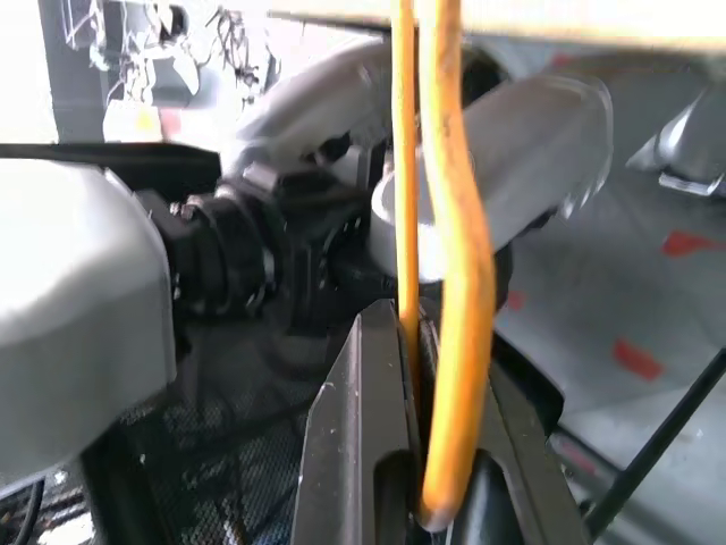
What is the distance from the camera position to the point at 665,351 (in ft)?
2.711

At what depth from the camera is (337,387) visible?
71mm

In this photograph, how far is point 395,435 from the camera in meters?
0.062

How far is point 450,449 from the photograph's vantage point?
0.058 meters

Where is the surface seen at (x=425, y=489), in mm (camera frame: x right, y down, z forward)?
(9, 30, 61)

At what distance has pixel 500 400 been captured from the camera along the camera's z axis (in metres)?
0.069

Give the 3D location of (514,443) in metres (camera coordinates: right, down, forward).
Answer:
(0.022, 0.024, 0.063)

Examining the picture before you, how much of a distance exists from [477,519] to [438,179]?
0.048 meters

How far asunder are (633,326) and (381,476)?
3.126ft

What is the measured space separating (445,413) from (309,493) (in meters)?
0.020

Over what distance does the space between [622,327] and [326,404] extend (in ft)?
3.122

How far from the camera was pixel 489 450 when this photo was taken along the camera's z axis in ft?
0.201

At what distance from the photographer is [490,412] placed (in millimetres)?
67

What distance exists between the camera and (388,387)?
0.069 meters

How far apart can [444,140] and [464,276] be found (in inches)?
0.73

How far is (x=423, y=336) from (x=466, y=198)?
29mm

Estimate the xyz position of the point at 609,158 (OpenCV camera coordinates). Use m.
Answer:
(0.191, -0.086, 0.335)

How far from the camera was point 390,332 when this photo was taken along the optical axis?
7.8 cm
